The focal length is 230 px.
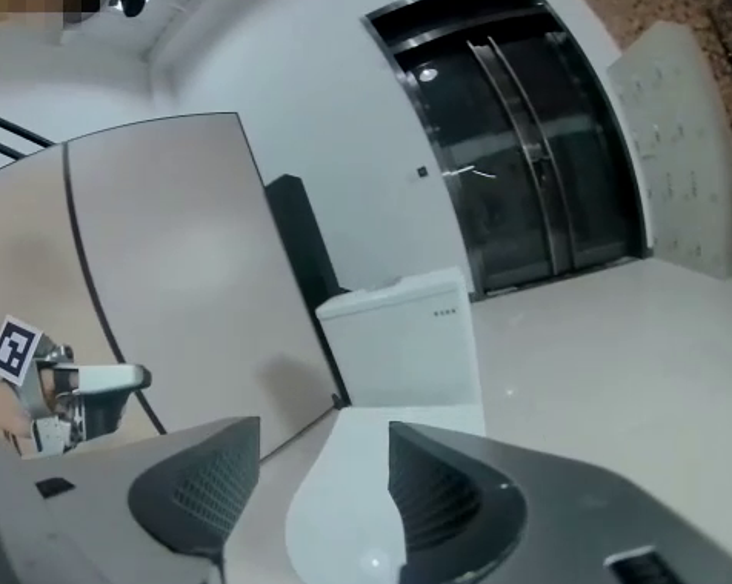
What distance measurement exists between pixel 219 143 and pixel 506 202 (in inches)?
94.18

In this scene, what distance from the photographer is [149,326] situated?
0.665 m

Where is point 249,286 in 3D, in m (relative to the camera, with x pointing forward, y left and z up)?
(0.990, 0.537, 0.031)

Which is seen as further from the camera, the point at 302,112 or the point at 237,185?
the point at 302,112

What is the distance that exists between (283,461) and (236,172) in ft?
4.833

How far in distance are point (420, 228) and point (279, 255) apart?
156.5 cm

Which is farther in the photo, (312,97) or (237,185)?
(312,97)

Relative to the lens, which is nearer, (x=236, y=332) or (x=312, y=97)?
(x=236, y=332)

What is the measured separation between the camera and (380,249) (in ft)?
7.939

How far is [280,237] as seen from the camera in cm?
112.4

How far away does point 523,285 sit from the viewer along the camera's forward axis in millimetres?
2236

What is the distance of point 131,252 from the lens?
2.078 ft

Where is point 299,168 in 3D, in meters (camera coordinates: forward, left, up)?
(2.399, 0.714, 1.419)

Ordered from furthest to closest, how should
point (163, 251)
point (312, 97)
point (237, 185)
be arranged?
point (312, 97) > point (237, 185) > point (163, 251)

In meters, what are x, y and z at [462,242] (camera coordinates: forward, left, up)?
(2.183, -0.922, 0.478)

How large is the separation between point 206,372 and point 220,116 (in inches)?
52.24

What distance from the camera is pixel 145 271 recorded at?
2.202ft

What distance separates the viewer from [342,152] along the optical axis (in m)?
2.244

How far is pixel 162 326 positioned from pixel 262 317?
447mm

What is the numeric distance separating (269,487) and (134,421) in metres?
0.654

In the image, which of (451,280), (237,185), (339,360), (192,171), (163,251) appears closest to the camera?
(451,280)

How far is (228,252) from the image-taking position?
932mm

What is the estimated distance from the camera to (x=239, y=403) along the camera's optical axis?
88.7cm
